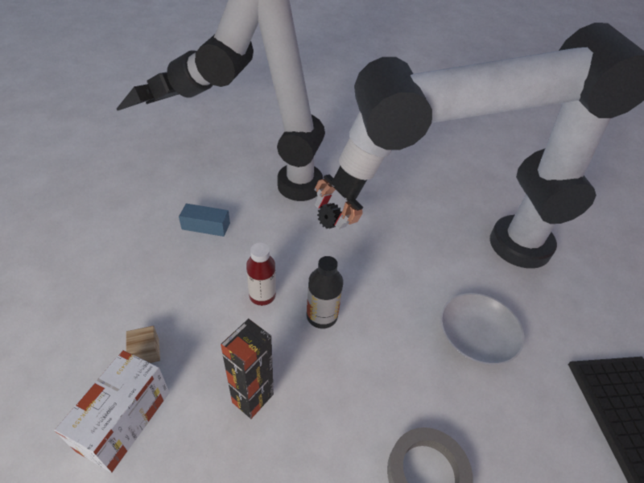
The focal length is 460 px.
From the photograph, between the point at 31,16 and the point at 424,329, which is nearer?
the point at 424,329

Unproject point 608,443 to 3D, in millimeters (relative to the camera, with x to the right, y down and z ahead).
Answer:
(422, 296, 669)

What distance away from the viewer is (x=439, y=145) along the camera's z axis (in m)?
1.165

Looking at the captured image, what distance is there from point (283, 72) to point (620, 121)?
1049mm

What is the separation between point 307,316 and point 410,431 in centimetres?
24.4

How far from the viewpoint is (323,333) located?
769mm

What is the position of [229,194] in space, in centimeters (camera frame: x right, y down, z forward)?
(-20.0, -10.2, 98.9)

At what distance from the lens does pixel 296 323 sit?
2.558ft

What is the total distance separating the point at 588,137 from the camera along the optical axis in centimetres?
69.7

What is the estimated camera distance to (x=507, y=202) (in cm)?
102.9

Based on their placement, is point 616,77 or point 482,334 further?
point 482,334

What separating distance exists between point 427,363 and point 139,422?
1.452 ft

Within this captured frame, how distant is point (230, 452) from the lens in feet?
2.072

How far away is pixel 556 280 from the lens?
882 mm

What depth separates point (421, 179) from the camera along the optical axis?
1067 mm

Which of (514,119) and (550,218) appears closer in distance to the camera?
(550,218)

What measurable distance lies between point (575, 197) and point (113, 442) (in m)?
0.793
